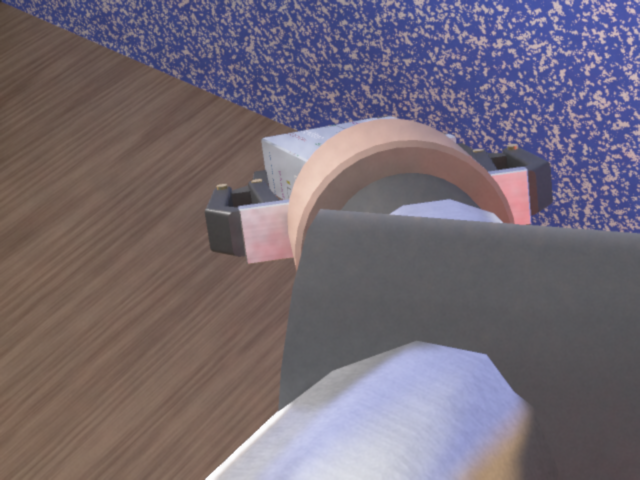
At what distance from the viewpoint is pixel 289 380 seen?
0.237 meters

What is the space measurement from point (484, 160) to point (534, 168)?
26 millimetres

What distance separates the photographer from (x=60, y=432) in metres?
0.585

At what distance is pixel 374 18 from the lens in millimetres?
659

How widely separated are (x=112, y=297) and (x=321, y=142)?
191 mm

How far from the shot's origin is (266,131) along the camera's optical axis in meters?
0.765

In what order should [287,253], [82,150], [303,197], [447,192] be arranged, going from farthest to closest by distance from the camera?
[82,150] > [287,253] > [303,197] > [447,192]

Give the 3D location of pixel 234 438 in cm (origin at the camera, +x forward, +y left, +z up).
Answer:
(57.7, 4.4, -10.1)

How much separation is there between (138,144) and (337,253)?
20.86 inches

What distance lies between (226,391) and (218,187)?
0.159 metres

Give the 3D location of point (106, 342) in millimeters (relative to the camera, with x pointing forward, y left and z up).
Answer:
(630, 119, -57)

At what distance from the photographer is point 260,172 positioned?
51.4 centimetres

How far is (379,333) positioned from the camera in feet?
0.780

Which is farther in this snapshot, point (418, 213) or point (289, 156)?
point (289, 156)

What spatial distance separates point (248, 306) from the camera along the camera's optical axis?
645 mm

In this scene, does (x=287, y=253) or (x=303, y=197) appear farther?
(x=287, y=253)

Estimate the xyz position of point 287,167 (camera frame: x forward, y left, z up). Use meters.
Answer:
(0.526, 0.015, 0.034)

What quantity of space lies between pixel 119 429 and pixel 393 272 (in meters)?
0.371

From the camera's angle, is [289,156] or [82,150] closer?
[289,156]

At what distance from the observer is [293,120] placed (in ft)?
2.496

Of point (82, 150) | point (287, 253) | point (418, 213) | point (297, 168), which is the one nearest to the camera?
point (418, 213)

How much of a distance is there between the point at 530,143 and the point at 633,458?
42.7cm

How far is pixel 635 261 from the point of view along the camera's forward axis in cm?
24.5
